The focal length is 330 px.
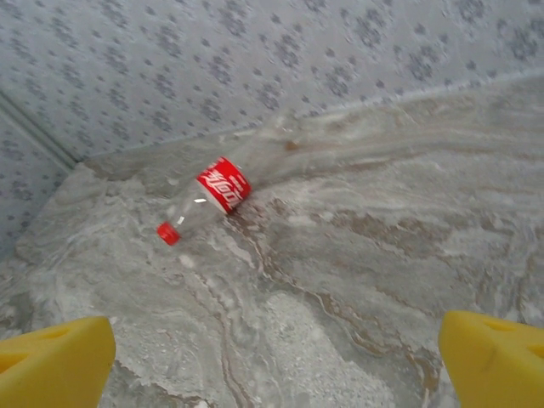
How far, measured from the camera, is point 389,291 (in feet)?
0.993

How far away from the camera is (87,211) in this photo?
603mm

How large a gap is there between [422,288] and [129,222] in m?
0.435

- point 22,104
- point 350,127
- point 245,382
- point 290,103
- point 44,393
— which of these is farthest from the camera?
point 22,104

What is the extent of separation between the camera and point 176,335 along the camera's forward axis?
0.361m

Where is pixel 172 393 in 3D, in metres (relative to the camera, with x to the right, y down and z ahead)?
(-0.097, 0.184, 0.319)

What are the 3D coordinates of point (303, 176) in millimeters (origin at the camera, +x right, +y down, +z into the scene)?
(40, -37, 443)

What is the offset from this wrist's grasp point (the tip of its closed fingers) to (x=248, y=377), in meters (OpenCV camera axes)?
(-0.023, 0.123, 0.208)

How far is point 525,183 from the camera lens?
0.317 meters

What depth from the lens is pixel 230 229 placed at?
432mm

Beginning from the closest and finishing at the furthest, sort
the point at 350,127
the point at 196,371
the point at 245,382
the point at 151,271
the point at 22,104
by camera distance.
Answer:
1. the point at 245,382
2. the point at 196,371
3. the point at 151,271
4. the point at 350,127
5. the point at 22,104

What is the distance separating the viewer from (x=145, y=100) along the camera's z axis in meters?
0.611

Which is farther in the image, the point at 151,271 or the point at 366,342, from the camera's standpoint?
the point at 151,271

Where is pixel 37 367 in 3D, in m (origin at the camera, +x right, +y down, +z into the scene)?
(-0.047, 0.033, 0.066)

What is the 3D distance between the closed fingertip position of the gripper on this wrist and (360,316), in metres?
0.229

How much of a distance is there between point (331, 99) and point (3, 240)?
2.298ft

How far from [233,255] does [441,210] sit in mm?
236

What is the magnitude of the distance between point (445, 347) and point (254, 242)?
319 mm

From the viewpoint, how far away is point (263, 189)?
1.497ft

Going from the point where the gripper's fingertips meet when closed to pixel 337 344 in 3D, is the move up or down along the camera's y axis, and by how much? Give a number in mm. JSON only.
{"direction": "down", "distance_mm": 88}

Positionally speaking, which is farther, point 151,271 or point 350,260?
point 151,271

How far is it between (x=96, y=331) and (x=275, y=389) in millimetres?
243

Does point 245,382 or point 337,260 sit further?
point 337,260

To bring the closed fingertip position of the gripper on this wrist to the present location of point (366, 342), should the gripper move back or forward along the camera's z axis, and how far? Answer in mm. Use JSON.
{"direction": "forward", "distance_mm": 189}

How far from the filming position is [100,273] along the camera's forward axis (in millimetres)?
477

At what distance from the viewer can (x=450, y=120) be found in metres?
0.406

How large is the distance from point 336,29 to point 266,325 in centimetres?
37.8
